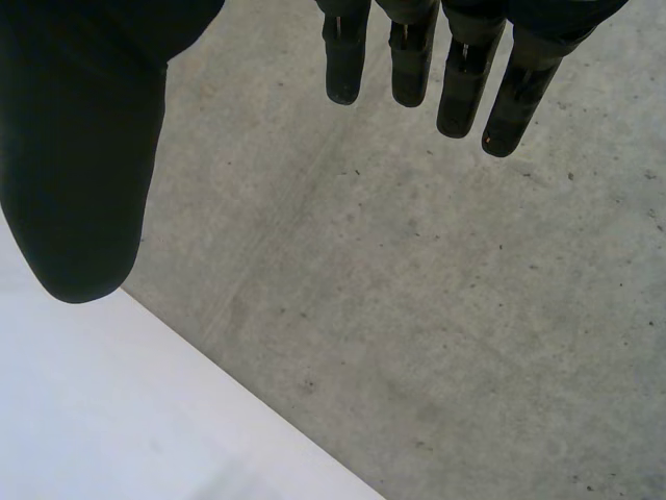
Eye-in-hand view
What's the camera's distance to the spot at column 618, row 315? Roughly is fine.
Its depth is about 24 inches.
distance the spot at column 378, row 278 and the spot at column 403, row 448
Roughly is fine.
11 inches
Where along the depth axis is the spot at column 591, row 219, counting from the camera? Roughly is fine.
Somewhere near 25 inches.
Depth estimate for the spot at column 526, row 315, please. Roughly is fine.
Roughly 25 inches from the viewpoint.
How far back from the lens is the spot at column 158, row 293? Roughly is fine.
The spot at column 158, row 293 sits about 31 inches away.
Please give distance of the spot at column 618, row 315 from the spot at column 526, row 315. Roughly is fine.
Looks like 5 inches.
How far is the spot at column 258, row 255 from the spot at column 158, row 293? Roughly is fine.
Approximately 8 inches.
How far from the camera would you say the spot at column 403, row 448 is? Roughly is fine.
Its depth is about 26 inches.
